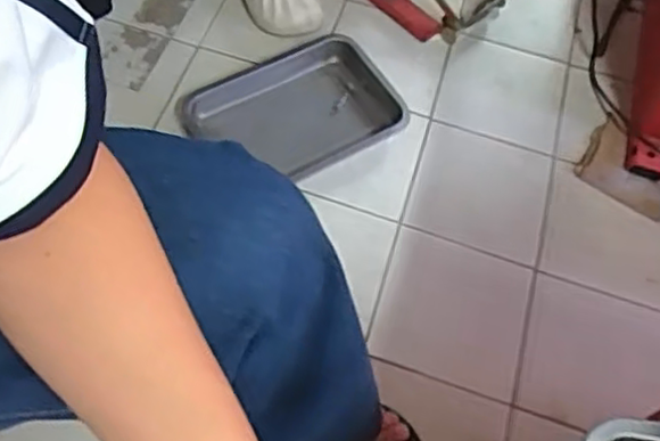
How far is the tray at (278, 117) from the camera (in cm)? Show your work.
Opposite edges: (190, 136), (368, 57)
True size ≈ 30.2 cm
Size in pixels = √((368 − 190)² + (136 − 57)²) = 195 px
Focal length ≈ 770 px
Distance from the camera = focal length × true size / size in pixels = 770 × 30.2 / 195 = 119.3 cm
